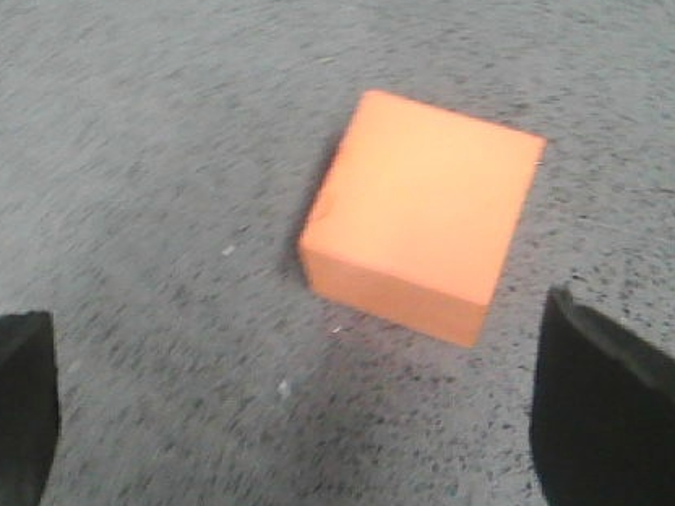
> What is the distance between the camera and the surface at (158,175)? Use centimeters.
In this image, the depth of the surface at (158,175) is roughly 33.4 centimeters.
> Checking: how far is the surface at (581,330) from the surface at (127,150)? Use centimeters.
The segment joining the surface at (581,330) and the surface at (127,150) has a length of 27.1 centimeters.
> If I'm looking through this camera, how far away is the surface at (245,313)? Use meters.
Along the camera's viewing axis, the surface at (245,313) is 0.311 meters out.
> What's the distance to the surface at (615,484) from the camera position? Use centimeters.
Measured from the camera, the surface at (615,484) is 9.5 centimeters away.
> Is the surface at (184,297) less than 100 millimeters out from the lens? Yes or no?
no
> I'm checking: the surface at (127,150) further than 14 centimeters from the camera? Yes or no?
yes
